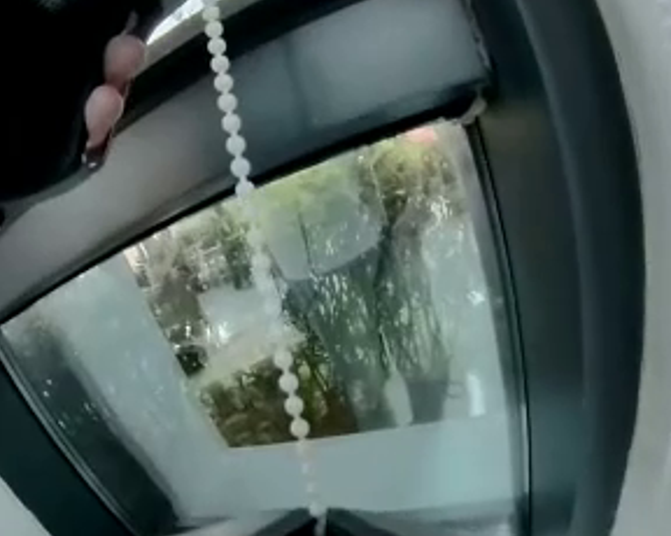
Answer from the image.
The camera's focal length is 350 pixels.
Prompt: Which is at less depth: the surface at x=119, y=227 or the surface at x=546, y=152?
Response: the surface at x=546, y=152

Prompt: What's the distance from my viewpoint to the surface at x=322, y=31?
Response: 7.2 inches

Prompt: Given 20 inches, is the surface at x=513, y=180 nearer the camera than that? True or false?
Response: true

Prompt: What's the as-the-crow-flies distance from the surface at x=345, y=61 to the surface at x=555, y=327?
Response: 7.5 inches

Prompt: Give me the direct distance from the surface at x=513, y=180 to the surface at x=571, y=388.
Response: 5.0 inches

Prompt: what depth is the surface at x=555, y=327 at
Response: 7.4 inches

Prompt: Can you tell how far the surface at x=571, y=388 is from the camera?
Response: 6.7 inches

